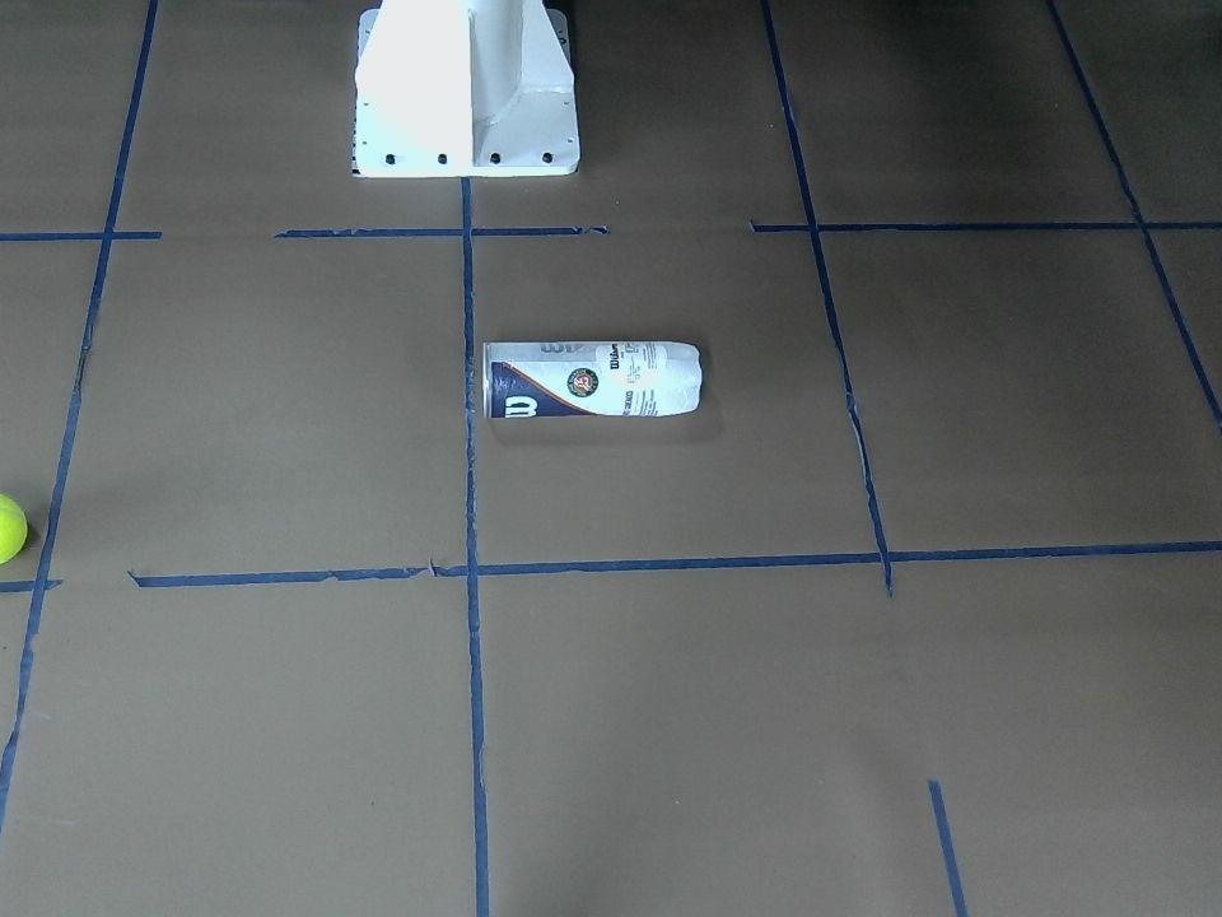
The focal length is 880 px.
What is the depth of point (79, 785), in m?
0.74
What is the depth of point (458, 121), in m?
1.02
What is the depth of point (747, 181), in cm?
104.7
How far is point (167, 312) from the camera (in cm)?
93.0
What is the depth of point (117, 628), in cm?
79.6
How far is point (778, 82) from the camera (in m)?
1.12
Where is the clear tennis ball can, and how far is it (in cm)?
(521, 380), 84.3 cm
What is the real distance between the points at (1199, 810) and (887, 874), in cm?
29.6
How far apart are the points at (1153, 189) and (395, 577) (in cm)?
101.8
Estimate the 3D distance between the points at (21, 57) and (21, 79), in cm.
3.3
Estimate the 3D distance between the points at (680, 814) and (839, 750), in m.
0.15
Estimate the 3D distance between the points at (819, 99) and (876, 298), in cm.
30.0
